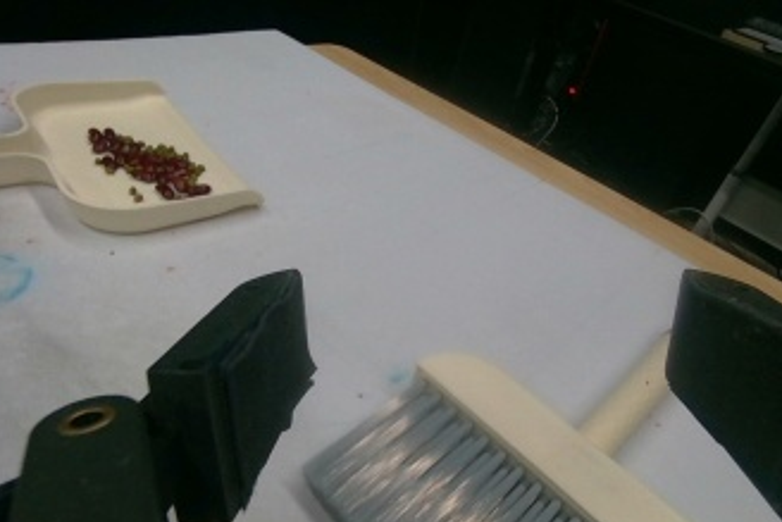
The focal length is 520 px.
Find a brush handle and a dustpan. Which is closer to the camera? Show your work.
Brush handle: at (632, 399), depth ≈ 25.5 cm
Dustpan: at (36, 156), depth ≈ 29.6 cm
Depths: 25.5 < 29.6
Closer: brush handle
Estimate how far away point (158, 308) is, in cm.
25.8
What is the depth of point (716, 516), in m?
0.24
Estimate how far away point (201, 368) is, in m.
0.07
